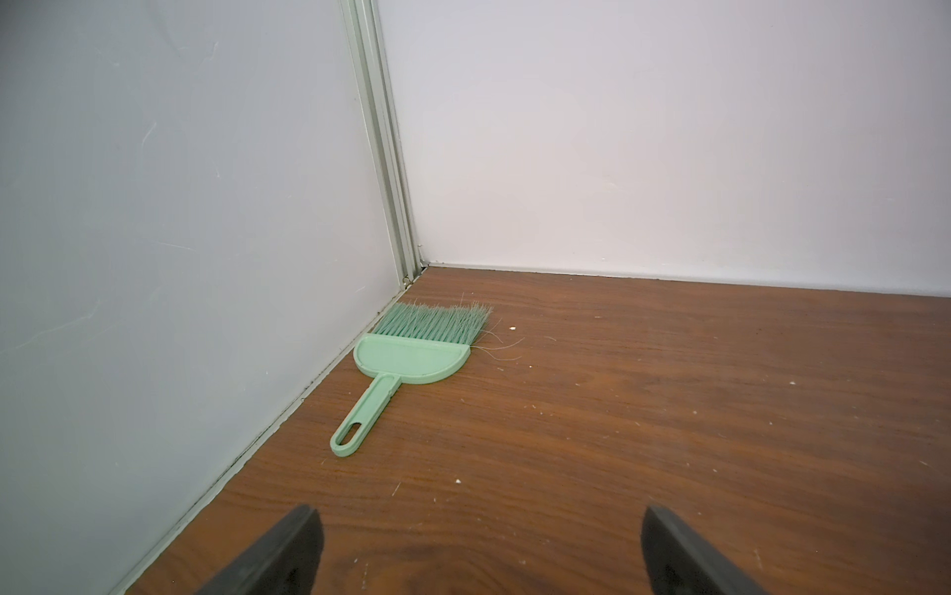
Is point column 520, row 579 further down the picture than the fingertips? Yes
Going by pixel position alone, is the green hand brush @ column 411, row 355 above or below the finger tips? Above
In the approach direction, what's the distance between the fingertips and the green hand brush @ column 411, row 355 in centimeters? Approximately 22.4 cm
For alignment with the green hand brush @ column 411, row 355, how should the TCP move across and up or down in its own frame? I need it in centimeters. Left by 6.5 cm and down by 9.1 cm
